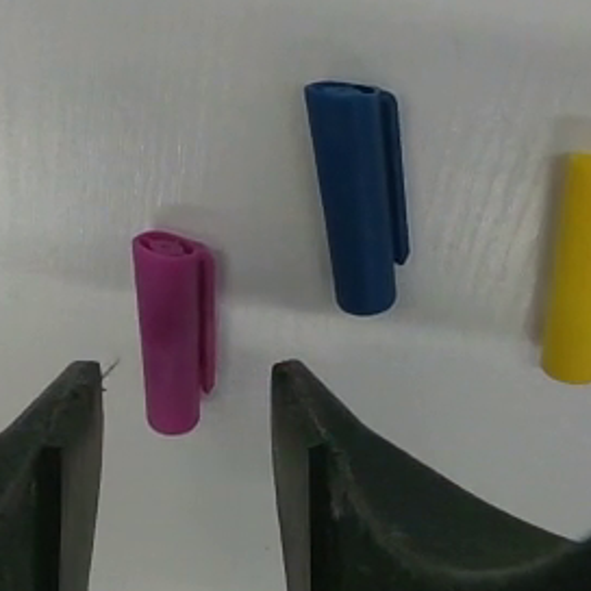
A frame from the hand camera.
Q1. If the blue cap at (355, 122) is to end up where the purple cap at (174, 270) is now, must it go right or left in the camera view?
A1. left

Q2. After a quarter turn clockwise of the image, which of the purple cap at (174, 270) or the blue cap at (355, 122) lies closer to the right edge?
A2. the blue cap

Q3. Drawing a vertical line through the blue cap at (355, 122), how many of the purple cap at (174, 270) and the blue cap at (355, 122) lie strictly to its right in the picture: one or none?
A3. none

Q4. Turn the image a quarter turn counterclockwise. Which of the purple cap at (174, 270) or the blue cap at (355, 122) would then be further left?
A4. the blue cap

